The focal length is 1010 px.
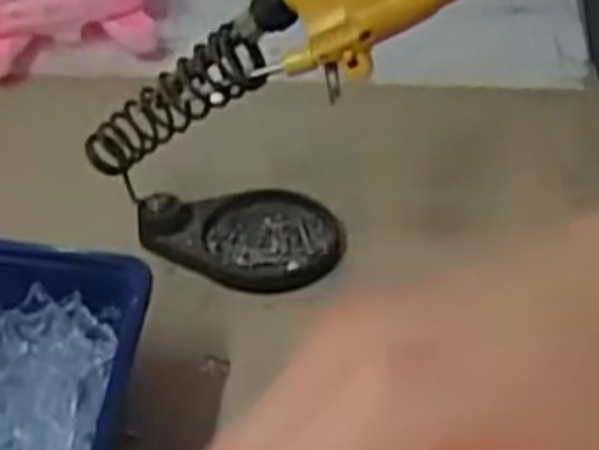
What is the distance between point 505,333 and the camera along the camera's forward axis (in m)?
0.163

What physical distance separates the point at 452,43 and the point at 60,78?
0.786 feet

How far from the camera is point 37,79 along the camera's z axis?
617 millimetres

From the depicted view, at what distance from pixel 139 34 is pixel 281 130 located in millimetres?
162

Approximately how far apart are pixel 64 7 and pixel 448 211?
28.1cm

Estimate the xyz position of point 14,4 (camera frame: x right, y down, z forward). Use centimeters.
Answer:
(-17.9, -13.8, 63.5)

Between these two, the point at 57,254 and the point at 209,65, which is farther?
the point at 209,65

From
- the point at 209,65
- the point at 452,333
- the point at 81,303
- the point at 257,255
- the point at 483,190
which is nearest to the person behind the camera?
the point at 452,333

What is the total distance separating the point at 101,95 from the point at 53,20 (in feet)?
0.221

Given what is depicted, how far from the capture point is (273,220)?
1.615ft

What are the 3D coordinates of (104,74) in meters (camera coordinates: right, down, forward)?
(-0.120, -0.092, 0.620)

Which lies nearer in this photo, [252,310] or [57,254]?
[57,254]

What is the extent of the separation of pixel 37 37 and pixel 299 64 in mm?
269

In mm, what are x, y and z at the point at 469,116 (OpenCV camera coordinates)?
(90, -57, 544)

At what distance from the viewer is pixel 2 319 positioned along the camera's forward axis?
0.390m

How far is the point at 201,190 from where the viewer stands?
0.528 m

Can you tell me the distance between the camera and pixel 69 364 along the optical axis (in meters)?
0.367

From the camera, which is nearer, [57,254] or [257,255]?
[57,254]

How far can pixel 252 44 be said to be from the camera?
1.405 ft

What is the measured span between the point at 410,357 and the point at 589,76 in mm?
466

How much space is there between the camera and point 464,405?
0.523 feet

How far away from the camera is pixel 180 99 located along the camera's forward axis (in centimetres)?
43.5

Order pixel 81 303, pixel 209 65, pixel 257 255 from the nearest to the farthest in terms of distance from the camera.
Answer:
pixel 81 303, pixel 209 65, pixel 257 255
